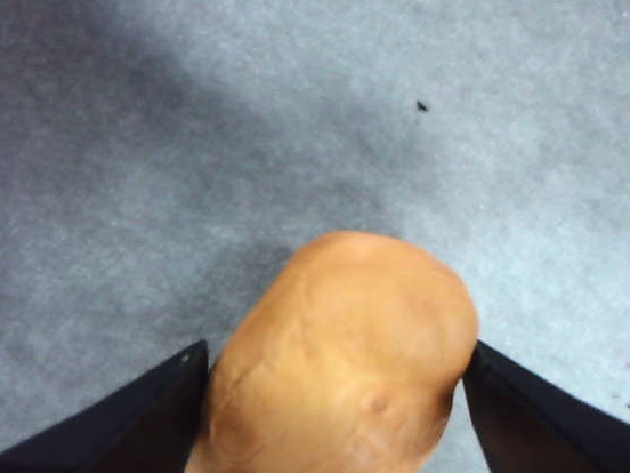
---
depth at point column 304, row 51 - 5.9 in
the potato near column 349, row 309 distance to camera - 4.0 in
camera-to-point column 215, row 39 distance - 5.8 in
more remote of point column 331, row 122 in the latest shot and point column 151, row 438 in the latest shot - point column 331, row 122 in the latest shot
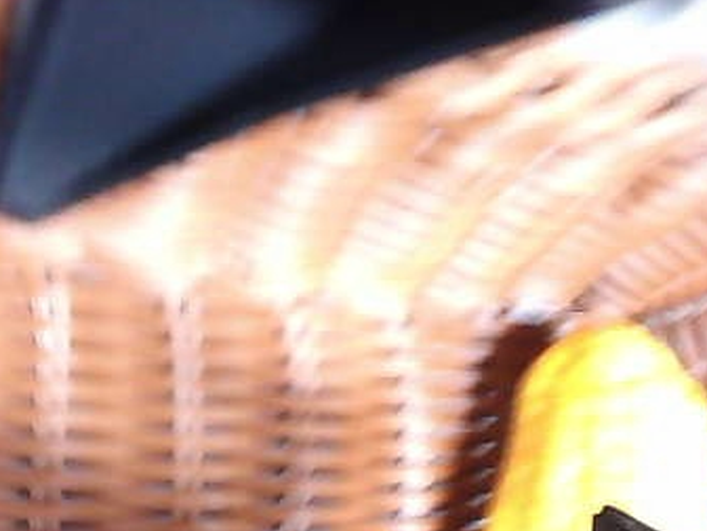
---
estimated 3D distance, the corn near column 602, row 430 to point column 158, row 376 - 3.7 in
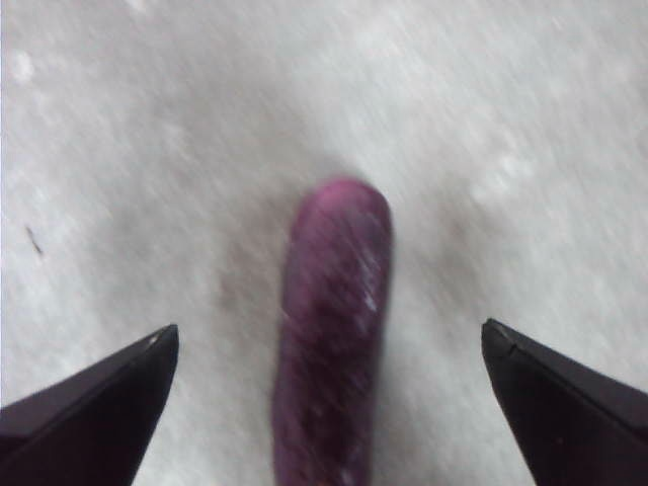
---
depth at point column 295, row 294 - 6.5 in
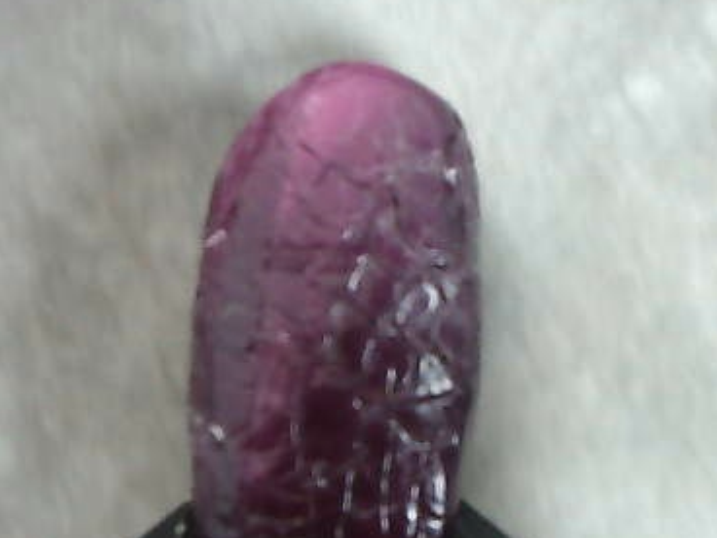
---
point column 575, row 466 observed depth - 6.0 in
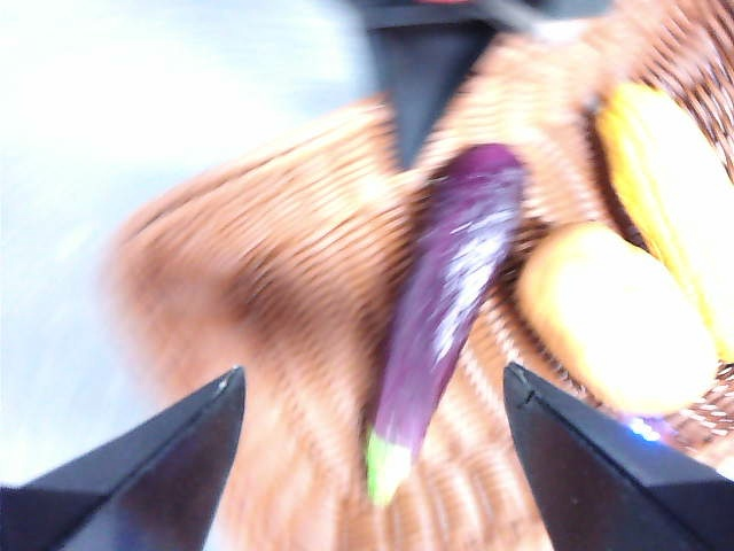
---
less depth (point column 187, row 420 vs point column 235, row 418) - point column 187, row 420
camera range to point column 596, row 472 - 3.0 in
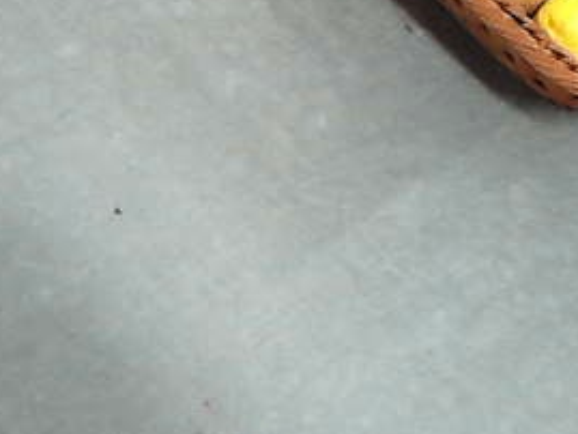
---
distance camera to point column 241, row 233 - 18.5 in
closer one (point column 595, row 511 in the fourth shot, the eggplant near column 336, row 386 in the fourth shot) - the eggplant near column 336, row 386 in the fourth shot
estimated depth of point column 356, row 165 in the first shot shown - 6.1 in
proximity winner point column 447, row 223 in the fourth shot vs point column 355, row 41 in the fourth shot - point column 447, row 223 in the fourth shot
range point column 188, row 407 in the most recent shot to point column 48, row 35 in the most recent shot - 8.9 in
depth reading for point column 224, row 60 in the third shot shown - 8.7 in
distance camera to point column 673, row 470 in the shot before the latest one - 2.7 in
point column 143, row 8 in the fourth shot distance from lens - 6.1 in
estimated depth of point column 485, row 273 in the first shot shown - 6.4 in
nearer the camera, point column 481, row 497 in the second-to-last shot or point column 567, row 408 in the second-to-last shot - point column 481, row 497 in the second-to-last shot
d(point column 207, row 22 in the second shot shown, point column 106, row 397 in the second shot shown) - 2.9 in
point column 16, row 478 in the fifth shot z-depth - 14.1 in
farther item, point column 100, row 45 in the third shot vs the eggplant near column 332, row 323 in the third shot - point column 100, row 45 in the third shot
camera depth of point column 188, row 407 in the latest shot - 16.8 in
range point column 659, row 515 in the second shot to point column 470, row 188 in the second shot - 3.1 in
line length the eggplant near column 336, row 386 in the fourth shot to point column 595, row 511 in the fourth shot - 2.8 in
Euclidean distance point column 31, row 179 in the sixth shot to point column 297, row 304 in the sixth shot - 5.8 in
